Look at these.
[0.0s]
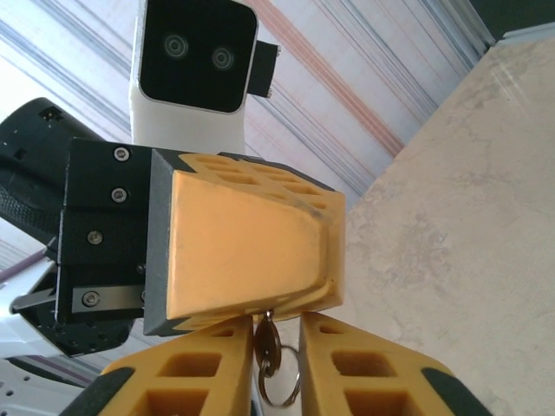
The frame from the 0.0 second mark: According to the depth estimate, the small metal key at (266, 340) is 8.6 centimetres from the camera.
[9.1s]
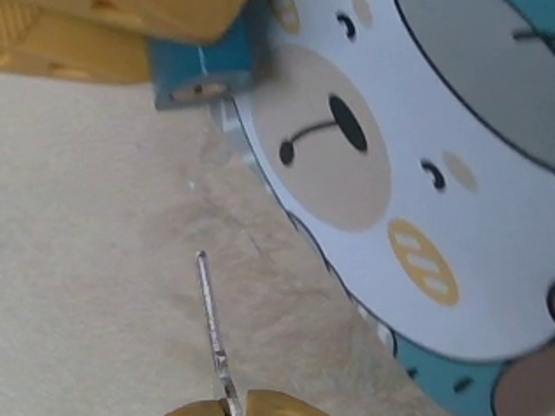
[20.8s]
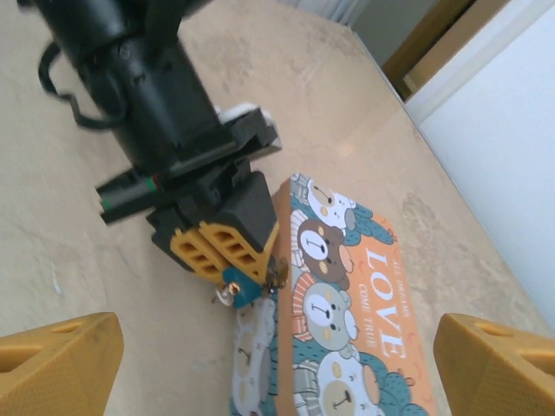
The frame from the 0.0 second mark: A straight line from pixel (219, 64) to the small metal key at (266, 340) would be 10.6 centimetres long.
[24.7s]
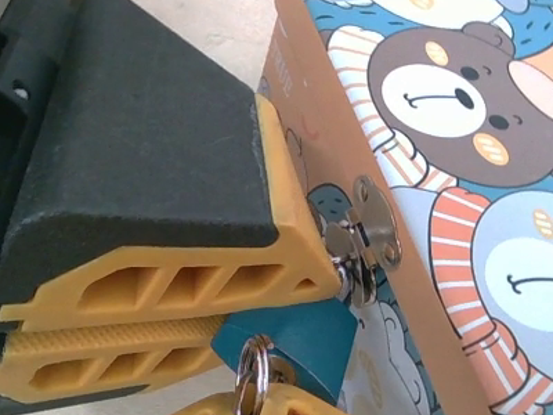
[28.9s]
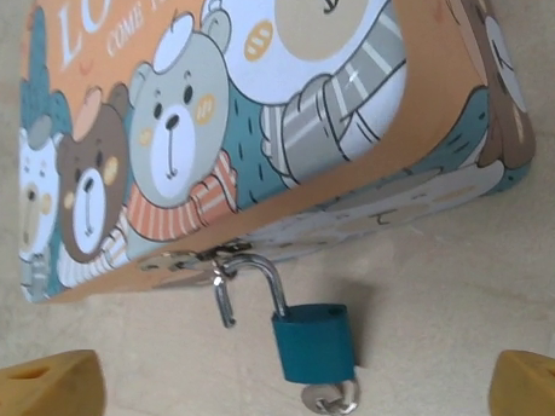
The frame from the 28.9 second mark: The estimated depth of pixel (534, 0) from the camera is 12.7 centimetres.
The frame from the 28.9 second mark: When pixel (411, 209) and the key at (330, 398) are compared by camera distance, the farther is the key at (330, 398).
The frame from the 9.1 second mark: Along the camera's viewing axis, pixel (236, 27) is 8.9 centimetres out.
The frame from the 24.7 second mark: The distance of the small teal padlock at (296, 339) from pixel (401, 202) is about 3.4 centimetres.
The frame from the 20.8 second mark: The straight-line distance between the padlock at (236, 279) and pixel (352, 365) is 9.3 centimetres.
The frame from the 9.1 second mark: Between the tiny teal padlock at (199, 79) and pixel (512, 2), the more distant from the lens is the tiny teal padlock at (199, 79).
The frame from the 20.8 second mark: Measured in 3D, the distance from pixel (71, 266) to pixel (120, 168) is 9.7 centimetres.
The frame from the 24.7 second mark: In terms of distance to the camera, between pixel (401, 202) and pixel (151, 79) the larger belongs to pixel (401, 202).
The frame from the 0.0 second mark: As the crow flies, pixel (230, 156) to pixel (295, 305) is 6.3 centimetres.
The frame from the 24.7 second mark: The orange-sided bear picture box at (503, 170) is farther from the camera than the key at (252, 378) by 2.8 centimetres.
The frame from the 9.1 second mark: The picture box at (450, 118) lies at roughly 7.3 centimetres from the camera.
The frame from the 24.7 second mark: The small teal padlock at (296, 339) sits 10.4 centimetres from the camera.
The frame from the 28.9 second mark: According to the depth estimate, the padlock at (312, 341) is 14.7 centimetres from the camera.
